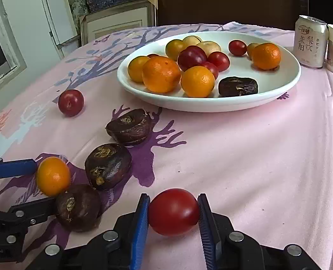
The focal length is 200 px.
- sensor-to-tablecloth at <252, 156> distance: 15.7 cm
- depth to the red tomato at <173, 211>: 10.3 cm
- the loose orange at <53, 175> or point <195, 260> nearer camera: Point <195, 260>
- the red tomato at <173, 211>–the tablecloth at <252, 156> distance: 9.2 cm
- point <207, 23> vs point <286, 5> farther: Point <207, 23>
